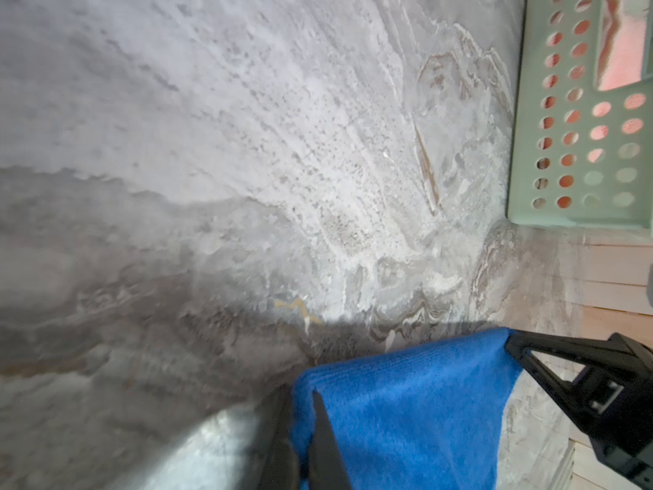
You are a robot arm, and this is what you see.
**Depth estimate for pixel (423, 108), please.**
approx. 163 millimeters

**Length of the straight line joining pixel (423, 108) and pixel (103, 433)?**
approx. 192 millimeters

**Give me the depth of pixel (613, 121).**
approx. 207 millimeters

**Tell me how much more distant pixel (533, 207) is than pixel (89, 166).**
approx. 176 millimeters

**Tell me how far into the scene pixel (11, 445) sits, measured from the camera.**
approx. 58 millimeters

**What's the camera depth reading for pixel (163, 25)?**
approx. 76 millimeters

